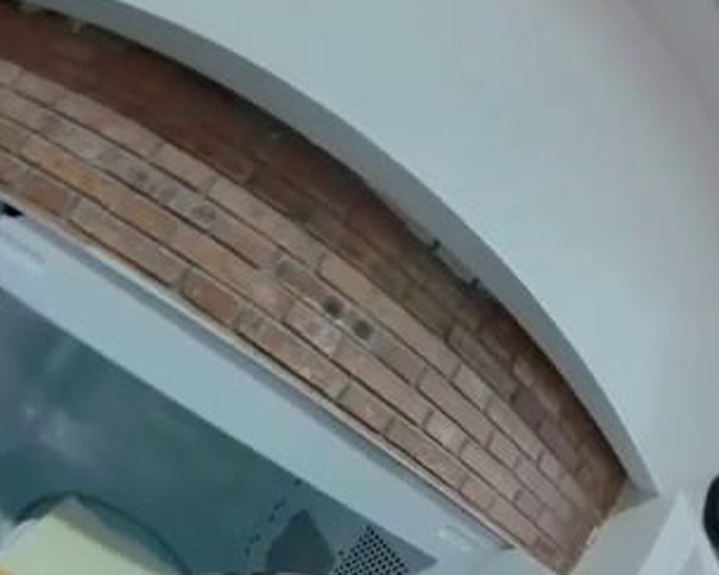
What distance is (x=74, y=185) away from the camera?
0.540m

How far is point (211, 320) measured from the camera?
596 mm

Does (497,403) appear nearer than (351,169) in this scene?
No

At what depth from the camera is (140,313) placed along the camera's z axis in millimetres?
127

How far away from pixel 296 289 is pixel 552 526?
3.163 ft

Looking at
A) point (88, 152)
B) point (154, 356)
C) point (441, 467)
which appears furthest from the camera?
point (441, 467)

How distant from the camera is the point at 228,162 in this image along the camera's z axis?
0.657 m

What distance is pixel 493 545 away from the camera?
7.33 inches

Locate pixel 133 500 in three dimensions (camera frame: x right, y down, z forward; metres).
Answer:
(-0.243, 0.225, 0.286)

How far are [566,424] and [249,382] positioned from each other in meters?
1.028

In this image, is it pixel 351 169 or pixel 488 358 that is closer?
pixel 351 169

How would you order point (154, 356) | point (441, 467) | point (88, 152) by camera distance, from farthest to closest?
point (441, 467) > point (88, 152) > point (154, 356)

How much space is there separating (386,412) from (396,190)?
422 mm

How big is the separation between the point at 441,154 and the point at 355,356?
0.394 metres

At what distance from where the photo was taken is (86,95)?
1.889ft

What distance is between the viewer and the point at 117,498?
0.910ft

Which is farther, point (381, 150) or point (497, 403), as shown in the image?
point (497, 403)

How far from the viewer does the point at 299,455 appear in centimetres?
14.6

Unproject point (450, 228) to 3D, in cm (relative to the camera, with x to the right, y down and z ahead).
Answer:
(16.6, -11.0, 69.8)

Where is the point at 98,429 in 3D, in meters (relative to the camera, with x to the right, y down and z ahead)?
(-0.283, 0.142, 0.296)

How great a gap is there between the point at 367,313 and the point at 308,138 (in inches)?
13.62

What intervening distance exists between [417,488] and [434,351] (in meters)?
0.608

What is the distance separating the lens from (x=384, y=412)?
27.46 inches
